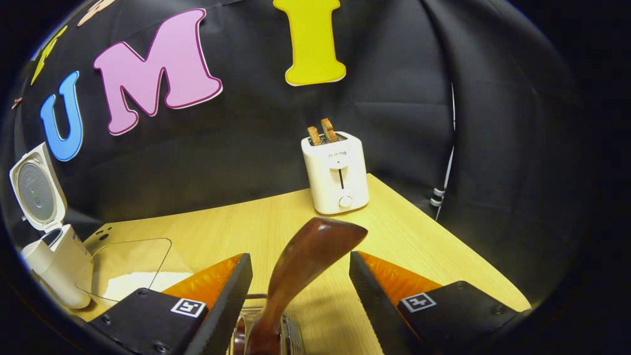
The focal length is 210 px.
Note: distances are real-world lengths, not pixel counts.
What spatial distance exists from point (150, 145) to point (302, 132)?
42.4 centimetres

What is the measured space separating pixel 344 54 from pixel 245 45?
0.24 metres

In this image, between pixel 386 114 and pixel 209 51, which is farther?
pixel 386 114

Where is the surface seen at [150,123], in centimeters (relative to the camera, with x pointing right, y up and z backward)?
(-41.3, 15.3, -36.6)

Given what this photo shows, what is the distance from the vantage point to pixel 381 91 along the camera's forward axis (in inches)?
18.32

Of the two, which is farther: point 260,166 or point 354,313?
point 260,166

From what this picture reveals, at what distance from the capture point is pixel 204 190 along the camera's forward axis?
530 mm

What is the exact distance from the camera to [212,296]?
7.8 cm

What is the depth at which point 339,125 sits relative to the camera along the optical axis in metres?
0.53

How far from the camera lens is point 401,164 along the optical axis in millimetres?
571

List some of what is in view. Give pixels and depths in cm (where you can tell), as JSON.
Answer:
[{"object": "white toaster", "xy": [335, 172], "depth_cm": 39.3}, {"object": "chopstick holder", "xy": [293, 349]}, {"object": "wooden spoon", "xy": [308, 264], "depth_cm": 8.6}]

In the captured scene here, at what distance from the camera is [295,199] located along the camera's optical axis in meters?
0.56

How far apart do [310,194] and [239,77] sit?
40.4 cm

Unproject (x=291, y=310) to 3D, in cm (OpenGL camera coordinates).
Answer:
(-2.6, -20.7, -21.8)

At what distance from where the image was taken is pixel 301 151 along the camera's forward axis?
547mm

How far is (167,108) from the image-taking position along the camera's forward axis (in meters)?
0.36

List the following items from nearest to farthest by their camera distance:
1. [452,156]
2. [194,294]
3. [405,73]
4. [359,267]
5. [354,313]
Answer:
[194,294] < [359,267] < [354,313] < [405,73] < [452,156]

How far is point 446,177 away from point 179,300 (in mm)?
695
